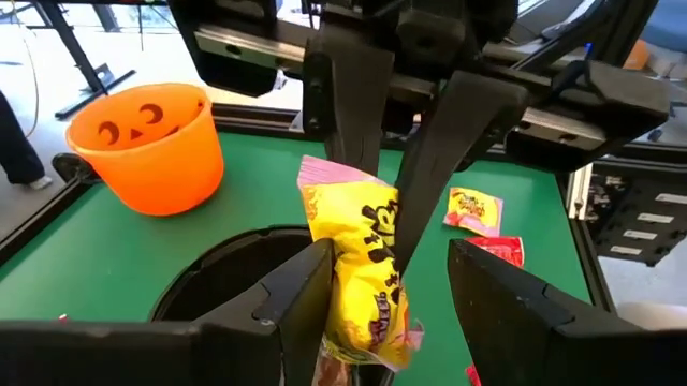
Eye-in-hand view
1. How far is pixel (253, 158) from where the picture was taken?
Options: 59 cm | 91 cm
59 cm
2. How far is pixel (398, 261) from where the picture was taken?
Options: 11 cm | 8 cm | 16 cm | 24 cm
11 cm
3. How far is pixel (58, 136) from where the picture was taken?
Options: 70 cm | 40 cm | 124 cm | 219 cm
219 cm
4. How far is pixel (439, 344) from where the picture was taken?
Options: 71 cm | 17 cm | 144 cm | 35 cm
35 cm
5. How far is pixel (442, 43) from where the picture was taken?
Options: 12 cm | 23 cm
12 cm
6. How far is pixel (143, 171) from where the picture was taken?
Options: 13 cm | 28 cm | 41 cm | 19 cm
41 cm
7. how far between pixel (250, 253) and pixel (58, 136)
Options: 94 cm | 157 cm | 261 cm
261 cm
